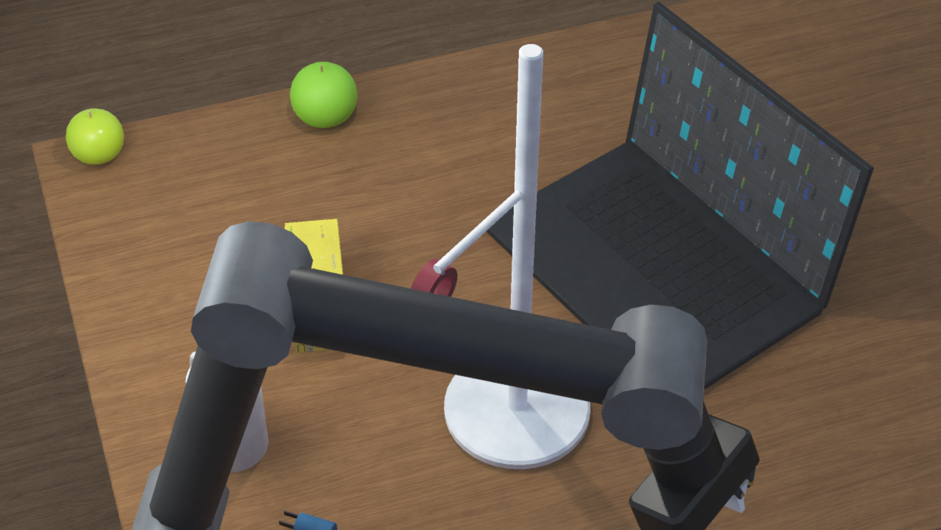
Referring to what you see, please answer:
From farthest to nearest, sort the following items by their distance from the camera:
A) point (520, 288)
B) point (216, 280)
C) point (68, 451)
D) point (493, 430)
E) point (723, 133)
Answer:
point (68, 451) → point (723, 133) → point (493, 430) → point (520, 288) → point (216, 280)

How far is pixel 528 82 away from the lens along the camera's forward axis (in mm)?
1558

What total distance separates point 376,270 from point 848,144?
62.4 cm

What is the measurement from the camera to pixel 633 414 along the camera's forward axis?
1.412 metres

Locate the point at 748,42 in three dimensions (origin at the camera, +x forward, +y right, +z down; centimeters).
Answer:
(234.3, 36.9, -29.6)

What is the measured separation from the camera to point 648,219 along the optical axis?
2106mm

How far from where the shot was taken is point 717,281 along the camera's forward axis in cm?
204.1

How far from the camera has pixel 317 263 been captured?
77.67 inches

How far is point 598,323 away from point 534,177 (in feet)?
1.277

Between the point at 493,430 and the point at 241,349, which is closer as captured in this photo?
the point at 241,349

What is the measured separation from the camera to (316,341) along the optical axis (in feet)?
4.597

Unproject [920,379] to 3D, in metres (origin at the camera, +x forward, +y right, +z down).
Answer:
(1.962, 0.501, 0.127)

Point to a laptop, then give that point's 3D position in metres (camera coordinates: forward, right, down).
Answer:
(702, 206), at (2.123, 0.279, -0.070)

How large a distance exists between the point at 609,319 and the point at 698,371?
583mm

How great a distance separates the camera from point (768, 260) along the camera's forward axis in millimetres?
2061

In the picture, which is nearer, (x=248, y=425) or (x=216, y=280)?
(x=216, y=280)

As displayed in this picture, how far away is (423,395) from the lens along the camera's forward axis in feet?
6.377

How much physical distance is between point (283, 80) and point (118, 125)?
140.7cm
